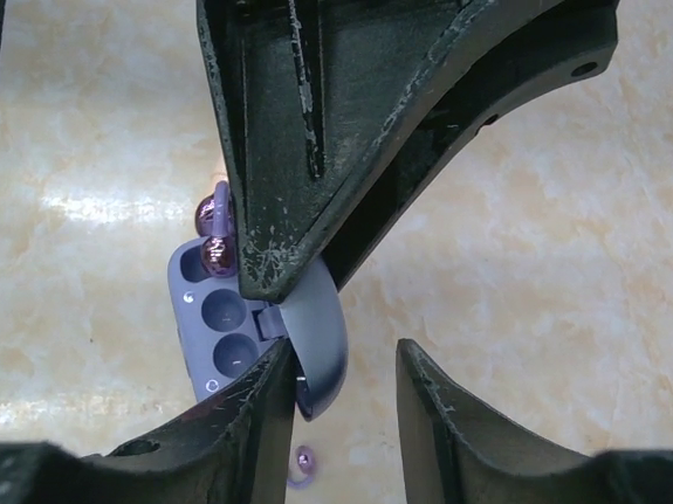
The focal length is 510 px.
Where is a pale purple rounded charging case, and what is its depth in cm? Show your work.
Position in the image: (229, 326)
Edge pixels: (174, 315), (346, 343)
Span in the image = sqrt((346 - 174)**2 + (343 - 315)**2) = 174 px
True span ~ 4.9 cm
Depth = focal length * true span / span in the image = 510 * 4.9 / 174 = 14.4 cm
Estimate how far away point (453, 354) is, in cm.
39.2
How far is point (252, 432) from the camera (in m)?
0.09
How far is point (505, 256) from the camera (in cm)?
43.0
